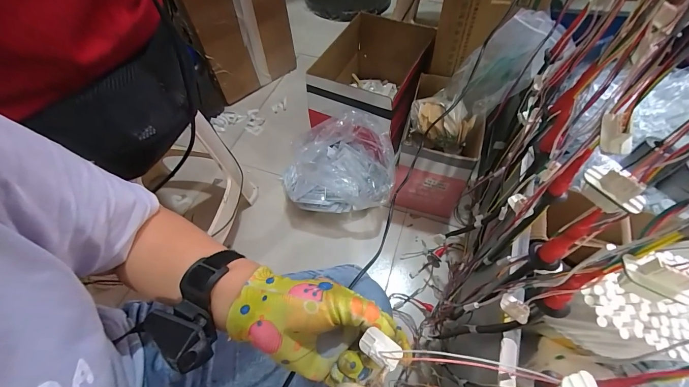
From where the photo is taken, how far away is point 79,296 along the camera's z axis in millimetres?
233

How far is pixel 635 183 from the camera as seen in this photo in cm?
21.3

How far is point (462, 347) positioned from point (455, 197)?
339 mm

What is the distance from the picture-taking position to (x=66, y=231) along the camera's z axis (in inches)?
9.05

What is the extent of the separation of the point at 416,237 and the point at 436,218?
8.5cm

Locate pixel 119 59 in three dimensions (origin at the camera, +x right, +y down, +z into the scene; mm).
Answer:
(-274, -164, 377)

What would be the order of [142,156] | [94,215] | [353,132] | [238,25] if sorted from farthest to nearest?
1. [238,25]
2. [353,132]
3. [142,156]
4. [94,215]

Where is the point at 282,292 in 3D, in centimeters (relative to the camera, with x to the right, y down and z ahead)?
(-5.1, 8.1, 25.3)

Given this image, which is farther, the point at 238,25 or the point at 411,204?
the point at 238,25

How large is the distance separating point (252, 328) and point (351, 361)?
0.084m

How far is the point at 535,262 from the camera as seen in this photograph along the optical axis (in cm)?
33.7

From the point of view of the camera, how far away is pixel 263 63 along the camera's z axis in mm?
1140

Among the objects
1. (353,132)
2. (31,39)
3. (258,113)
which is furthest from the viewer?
(258,113)

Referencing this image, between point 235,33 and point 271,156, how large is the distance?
0.412m

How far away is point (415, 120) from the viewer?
2.484ft

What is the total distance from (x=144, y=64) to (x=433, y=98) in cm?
61.1

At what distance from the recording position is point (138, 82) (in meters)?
0.387

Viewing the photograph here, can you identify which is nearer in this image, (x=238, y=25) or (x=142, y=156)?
(x=142, y=156)

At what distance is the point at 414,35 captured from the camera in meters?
0.974

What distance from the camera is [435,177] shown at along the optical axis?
74.7 centimetres

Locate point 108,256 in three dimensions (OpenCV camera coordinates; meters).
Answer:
(-0.214, 0.057, 0.280)

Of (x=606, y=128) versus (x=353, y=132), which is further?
(x=353, y=132)

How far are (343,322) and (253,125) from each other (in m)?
0.965
